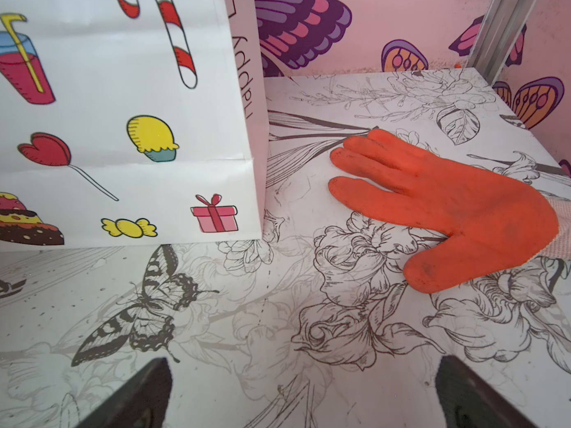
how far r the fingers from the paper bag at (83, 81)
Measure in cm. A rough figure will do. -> 16 cm.
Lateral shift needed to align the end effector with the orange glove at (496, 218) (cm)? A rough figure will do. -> 15 cm to the right.
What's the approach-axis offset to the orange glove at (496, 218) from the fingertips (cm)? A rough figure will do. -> 13 cm.
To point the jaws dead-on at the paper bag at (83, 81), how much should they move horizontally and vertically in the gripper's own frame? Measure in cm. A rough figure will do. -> 11 cm to the left / 8 cm up.
